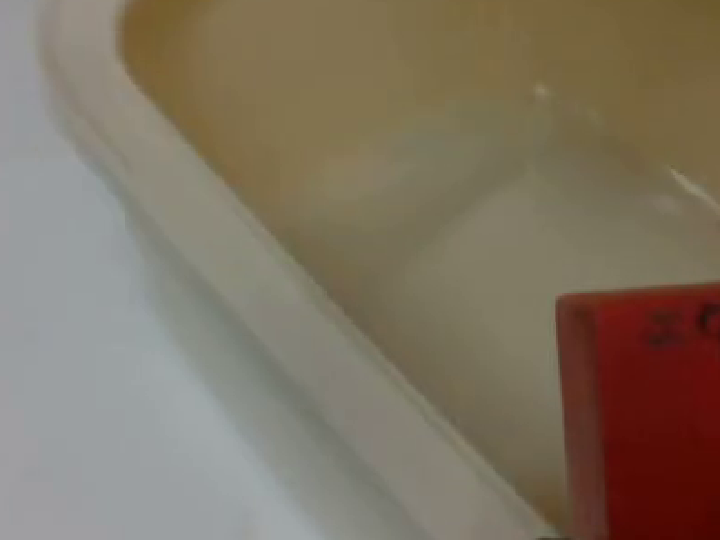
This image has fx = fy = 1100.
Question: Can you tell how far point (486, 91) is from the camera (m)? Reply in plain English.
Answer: I'd say 0.476 m.

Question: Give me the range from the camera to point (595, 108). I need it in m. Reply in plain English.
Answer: It's about 0.467 m away.

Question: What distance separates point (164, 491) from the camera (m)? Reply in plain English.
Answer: About 0.368 m from the camera.

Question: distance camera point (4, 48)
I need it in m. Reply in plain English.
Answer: 0.521 m, roughly.

